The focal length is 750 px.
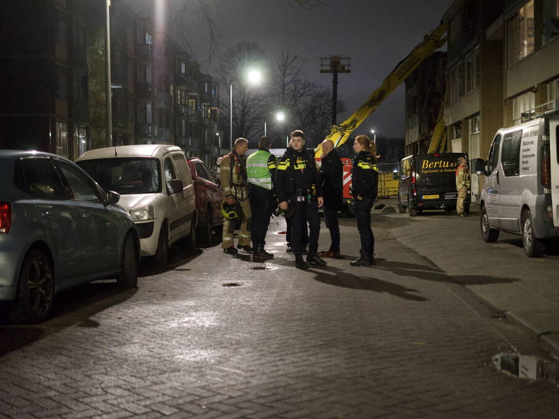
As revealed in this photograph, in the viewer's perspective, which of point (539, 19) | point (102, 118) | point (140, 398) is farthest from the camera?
point (539, 19)

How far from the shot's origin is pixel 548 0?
2234 centimetres

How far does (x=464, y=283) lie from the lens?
29.9 feet

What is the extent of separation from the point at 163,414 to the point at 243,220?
8.95m

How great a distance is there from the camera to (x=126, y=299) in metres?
8.19

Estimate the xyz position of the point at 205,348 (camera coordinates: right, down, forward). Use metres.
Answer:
(-0.56, 1.06, 5.67)

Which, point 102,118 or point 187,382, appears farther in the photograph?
point 102,118

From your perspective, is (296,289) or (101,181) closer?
(296,289)

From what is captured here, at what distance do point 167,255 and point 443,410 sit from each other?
8535 mm

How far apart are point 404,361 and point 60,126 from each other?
1421 inches

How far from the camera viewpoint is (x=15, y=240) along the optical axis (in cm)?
633

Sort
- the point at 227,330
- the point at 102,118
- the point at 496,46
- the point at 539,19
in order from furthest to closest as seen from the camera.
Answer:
1. the point at 496,46
2. the point at 539,19
3. the point at 102,118
4. the point at 227,330

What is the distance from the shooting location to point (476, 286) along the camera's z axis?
345 inches

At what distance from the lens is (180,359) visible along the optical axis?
17.5 feet

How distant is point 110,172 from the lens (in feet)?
39.0

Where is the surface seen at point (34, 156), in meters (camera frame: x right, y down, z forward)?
(-2.41, -0.52, 7.36)

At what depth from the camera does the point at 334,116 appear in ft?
169

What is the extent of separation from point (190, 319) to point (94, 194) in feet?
7.70

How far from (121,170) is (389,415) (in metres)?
8.61

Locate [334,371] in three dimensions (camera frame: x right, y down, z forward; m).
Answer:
(0.36, 1.08, 4.98)

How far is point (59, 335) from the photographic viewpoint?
6235mm

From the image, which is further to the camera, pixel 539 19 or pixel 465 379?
pixel 539 19

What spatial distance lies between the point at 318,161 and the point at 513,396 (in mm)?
21802
